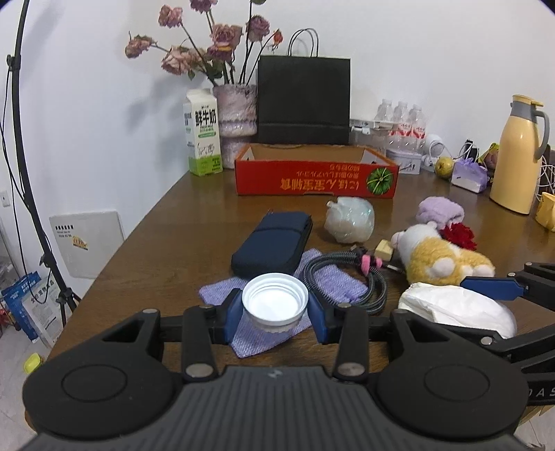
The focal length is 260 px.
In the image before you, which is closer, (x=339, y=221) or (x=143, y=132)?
(x=339, y=221)

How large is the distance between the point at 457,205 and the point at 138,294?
0.488m

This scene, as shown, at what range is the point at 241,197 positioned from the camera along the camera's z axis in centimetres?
49.5

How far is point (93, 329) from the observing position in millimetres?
191

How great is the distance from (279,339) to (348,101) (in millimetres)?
645

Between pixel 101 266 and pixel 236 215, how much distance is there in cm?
91.0

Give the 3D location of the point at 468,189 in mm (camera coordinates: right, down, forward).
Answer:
(561, -121, 594)

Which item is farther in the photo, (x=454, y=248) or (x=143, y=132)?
(x=143, y=132)

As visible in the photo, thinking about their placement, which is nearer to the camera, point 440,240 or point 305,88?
point 440,240

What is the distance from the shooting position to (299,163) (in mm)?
468

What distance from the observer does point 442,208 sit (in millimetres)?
344

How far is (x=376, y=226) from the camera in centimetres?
38.3

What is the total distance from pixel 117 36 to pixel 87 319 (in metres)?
0.909

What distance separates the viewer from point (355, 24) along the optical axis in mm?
606

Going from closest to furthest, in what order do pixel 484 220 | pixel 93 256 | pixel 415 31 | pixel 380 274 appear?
pixel 380 274 → pixel 484 220 → pixel 415 31 → pixel 93 256

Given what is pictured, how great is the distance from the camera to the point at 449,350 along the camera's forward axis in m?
0.059

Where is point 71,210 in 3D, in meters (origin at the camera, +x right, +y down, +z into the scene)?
(-0.862, -0.090, 0.840)

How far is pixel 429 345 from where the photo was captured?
0.064m

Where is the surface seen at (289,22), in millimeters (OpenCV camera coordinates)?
(41, -649, 608)

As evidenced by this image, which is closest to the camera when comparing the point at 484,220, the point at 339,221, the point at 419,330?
the point at 419,330

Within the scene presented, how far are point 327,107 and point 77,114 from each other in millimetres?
884

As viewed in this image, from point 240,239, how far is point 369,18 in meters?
0.829

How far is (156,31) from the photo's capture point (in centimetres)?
58.3
